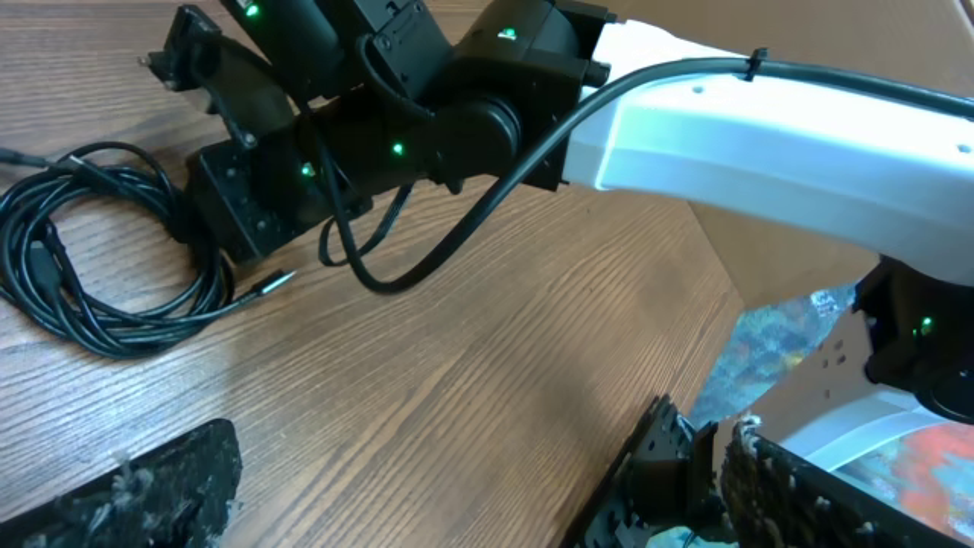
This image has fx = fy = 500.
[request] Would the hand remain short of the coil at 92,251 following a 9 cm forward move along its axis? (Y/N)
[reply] Y.
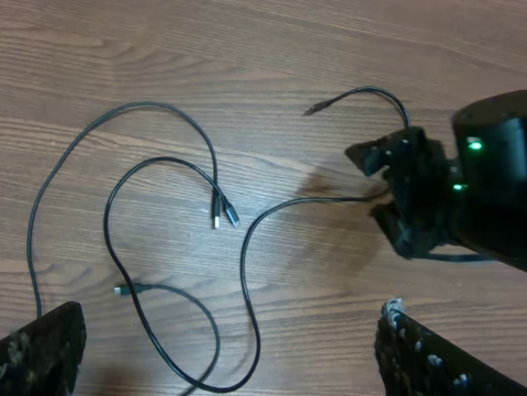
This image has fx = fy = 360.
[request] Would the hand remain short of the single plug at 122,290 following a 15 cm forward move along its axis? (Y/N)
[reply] Y.
